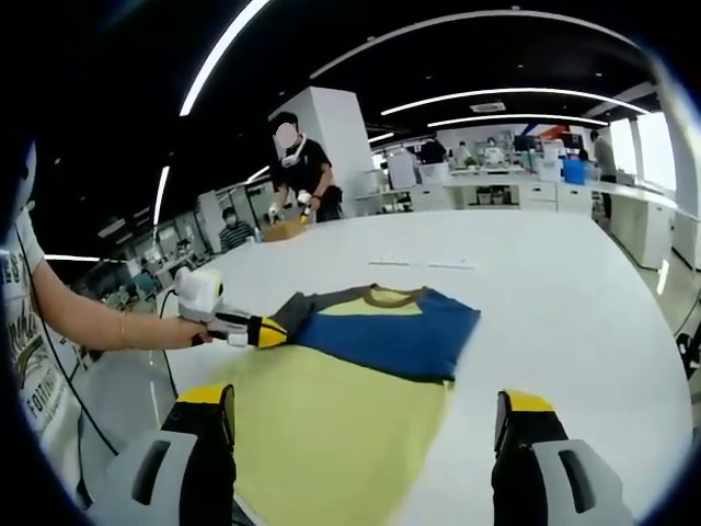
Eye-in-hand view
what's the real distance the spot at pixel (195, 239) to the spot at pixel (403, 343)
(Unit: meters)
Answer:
5.765 meters
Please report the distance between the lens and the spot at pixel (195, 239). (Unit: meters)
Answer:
4.366 meters
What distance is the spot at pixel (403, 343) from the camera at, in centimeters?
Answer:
32.2 centimeters
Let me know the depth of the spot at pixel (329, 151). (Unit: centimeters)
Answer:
249.3 centimeters
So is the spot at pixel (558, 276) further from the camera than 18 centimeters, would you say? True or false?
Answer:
true
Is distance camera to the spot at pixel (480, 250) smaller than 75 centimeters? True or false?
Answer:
true
